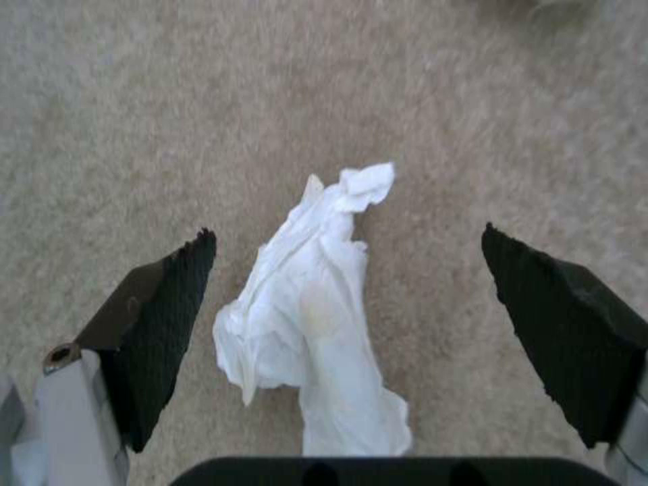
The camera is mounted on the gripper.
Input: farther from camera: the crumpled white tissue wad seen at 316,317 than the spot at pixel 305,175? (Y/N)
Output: N
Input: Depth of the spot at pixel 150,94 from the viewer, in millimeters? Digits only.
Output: 196
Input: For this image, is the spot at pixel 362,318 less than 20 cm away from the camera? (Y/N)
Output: Y
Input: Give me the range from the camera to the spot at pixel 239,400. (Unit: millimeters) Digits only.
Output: 162
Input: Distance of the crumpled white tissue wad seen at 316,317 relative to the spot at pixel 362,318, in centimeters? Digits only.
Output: 1.9
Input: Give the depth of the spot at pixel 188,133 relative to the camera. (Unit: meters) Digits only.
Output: 0.191
